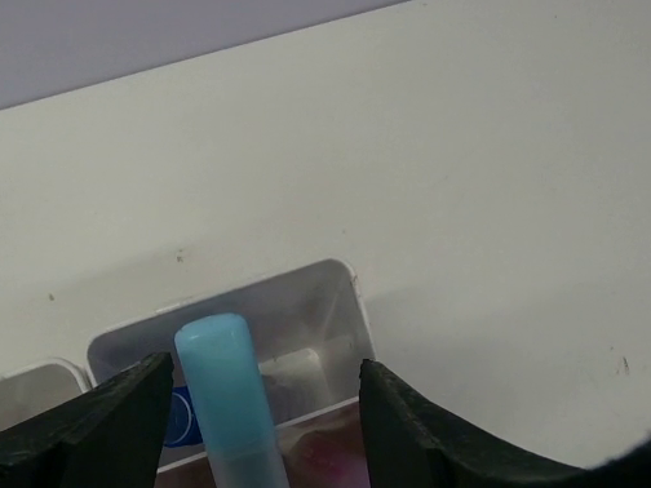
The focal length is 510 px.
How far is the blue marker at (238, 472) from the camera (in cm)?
16.8
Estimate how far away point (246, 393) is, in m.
0.163
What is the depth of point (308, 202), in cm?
32.8
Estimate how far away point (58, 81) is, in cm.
34.1
